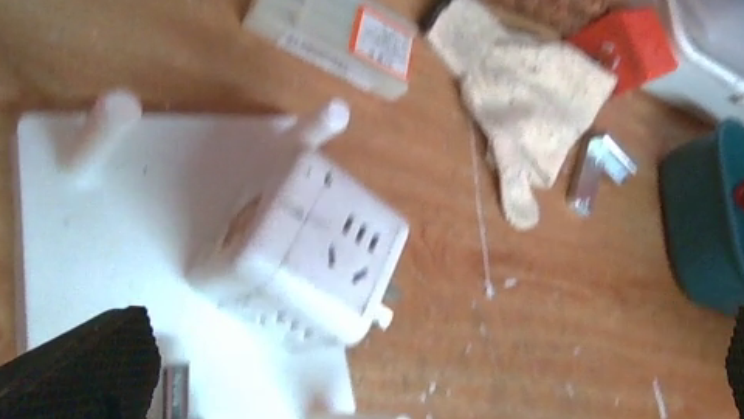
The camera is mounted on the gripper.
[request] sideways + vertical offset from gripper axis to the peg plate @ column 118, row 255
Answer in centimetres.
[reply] 12.2 to the left / 7.1 down
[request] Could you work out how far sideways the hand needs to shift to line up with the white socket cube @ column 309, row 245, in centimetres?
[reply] 4.7 to the left
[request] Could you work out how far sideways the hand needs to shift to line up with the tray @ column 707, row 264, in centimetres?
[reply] 20.4 to the right
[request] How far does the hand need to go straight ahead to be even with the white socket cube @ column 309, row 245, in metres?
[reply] 0.102
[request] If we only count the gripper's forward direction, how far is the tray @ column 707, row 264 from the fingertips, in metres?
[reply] 0.301
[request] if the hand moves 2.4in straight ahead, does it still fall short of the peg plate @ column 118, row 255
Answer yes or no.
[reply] Yes.
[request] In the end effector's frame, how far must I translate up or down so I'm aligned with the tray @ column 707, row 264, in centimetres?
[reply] 22.7 down
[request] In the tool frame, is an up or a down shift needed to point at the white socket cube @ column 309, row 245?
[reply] down
